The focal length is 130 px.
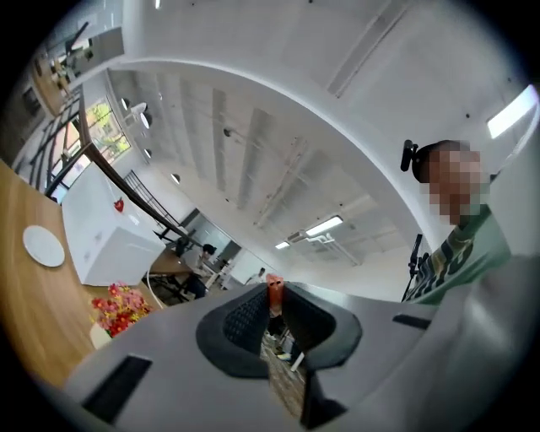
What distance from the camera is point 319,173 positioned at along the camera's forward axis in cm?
252.7

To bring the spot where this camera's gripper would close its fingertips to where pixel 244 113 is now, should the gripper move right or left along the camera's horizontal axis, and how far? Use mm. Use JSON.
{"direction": "left", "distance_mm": 654}

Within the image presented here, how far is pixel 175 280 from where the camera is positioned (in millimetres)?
1559

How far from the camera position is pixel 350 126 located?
0.869 meters

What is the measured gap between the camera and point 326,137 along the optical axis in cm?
78.6

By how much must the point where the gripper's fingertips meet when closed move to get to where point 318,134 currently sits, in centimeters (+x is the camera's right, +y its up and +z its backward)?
(33.3, 67.1, -69.3)

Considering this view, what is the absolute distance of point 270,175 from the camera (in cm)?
354.8

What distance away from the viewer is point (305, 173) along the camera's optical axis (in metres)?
2.729

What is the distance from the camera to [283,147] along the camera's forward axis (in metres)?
2.636

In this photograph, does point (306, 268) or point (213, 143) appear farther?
point (306, 268)

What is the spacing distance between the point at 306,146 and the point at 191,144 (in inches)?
199.17

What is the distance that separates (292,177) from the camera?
2.924 meters

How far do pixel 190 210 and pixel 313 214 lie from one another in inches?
234.55

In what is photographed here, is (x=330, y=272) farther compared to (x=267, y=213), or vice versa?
(x=267, y=213)

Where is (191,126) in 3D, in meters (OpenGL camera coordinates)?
(-2.980, 3.434, -3.684)

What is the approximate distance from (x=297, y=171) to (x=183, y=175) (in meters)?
6.331

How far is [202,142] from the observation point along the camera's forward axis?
409.6 centimetres

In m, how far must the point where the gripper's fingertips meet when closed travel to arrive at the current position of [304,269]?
5.611

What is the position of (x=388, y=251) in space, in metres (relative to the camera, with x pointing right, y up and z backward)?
(2.717, -0.753, -2.307)

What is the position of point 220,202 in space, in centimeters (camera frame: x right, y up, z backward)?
(-260.1, 84.8, -618.1)

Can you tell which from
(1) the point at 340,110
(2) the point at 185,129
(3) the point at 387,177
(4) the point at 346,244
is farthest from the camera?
(2) the point at 185,129

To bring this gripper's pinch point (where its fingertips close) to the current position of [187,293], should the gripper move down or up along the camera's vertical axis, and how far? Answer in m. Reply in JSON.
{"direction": "down", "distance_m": 1.171}

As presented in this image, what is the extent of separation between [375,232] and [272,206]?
10.234ft

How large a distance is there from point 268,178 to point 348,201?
226.1cm

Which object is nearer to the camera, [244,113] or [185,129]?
[244,113]

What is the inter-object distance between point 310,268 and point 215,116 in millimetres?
6117

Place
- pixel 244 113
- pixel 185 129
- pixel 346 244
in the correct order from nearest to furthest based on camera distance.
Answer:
pixel 244 113 < pixel 346 244 < pixel 185 129
